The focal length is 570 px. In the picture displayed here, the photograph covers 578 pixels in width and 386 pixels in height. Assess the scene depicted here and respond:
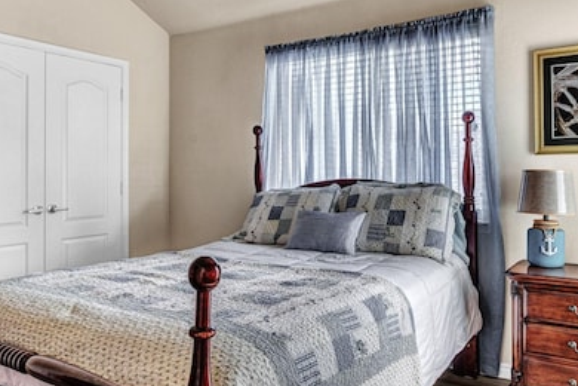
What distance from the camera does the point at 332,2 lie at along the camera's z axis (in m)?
3.94

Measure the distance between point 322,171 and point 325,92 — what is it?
55cm

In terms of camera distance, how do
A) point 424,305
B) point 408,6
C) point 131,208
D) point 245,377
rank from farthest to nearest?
point 131,208 → point 408,6 → point 424,305 → point 245,377

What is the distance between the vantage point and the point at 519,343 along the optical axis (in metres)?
2.75

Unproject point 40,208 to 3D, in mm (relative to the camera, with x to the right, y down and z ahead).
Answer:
(-1720, 104, 4027)

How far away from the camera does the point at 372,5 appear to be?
376 centimetres

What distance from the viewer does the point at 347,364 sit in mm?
1880

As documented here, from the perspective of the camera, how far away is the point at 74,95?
13.8 ft

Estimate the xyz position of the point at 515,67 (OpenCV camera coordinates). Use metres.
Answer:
(1.31, -0.73, 3.20)

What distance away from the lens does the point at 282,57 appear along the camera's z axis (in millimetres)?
4143

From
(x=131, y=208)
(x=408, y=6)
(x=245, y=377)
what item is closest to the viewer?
(x=245, y=377)

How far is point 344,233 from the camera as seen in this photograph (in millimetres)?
3113

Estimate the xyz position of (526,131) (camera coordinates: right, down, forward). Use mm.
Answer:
(1369, -354, 3183)

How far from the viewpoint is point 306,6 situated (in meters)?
4.08

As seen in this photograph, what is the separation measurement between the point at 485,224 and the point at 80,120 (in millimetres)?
2951

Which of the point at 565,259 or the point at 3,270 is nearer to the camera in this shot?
the point at 565,259

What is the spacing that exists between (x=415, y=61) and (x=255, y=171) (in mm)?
1429

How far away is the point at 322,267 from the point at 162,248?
258 cm

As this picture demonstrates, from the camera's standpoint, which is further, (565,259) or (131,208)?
(131,208)

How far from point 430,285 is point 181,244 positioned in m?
2.76

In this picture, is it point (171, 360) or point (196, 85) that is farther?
point (196, 85)

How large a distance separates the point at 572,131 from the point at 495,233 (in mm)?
711

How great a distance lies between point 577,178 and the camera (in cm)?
303
